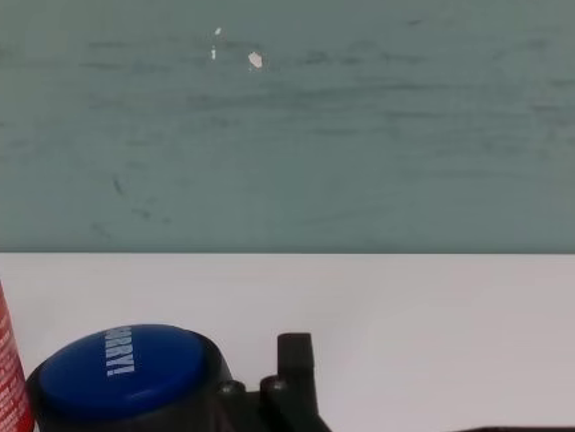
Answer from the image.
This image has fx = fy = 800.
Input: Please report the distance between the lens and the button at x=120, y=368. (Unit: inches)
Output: Approximately 11.8 in.
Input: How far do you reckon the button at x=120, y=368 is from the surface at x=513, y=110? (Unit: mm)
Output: Roughly 270 mm in a straight line.
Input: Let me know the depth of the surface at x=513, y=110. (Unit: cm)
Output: The depth is 45.5 cm.
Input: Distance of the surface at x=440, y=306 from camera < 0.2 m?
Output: nope
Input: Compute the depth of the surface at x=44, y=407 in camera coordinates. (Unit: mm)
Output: The depth is 294 mm.
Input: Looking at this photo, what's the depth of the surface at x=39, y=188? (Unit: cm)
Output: Maybe 55.1 cm.
